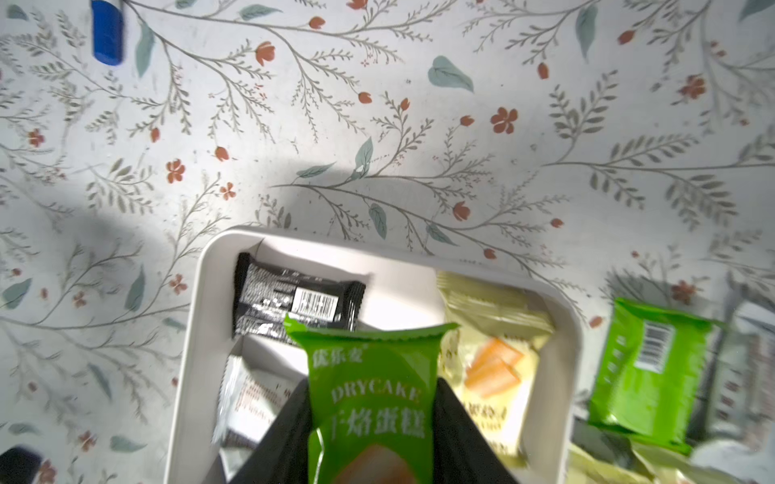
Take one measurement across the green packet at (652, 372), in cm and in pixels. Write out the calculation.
True span ≈ 7.2 cm
Opposite edges: (636, 440), (669, 309)
Span in the image = sqrt((669 - 636)^2 + (440 - 309)^2) = 135 px
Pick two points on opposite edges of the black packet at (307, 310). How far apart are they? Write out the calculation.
True span ≈ 7.9 cm
Opposite edges: (234, 292), (356, 322)
Span in the image = sqrt((356 - 234)^2 + (322 - 292)^2) = 126 px
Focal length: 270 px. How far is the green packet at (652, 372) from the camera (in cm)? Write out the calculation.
Distance from the camera = focal length * true span / span in the image = 270 * 7.2 / 135 = 14.4 cm
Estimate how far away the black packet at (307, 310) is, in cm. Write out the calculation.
Distance from the camera = focal length * true span / span in the image = 270 * 7.9 / 126 = 16.9 cm
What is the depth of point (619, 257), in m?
0.168
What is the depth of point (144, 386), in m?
0.209
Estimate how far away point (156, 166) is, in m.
0.209
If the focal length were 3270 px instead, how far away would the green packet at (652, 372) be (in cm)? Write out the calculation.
Distance from the camera = focal length * true span / span in the image = 3270 * 7.2 / 135 = 174.4 cm
